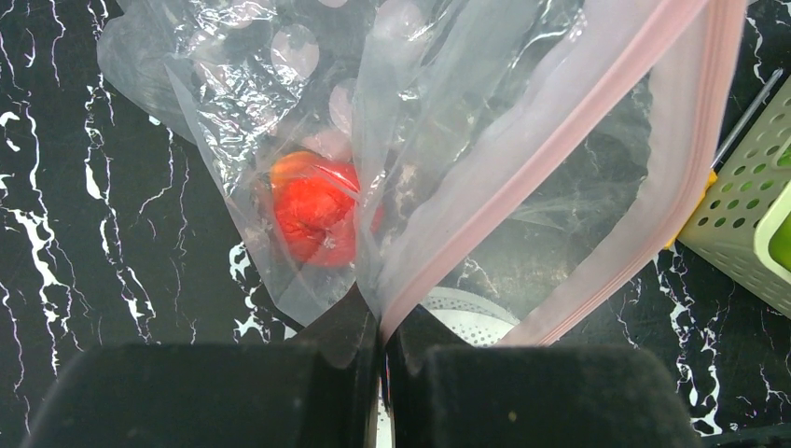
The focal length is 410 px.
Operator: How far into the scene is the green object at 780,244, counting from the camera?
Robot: 23.1 centimeters
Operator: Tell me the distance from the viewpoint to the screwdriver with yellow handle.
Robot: 30.1 centimeters
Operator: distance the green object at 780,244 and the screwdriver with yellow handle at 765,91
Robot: 14.4 centimeters
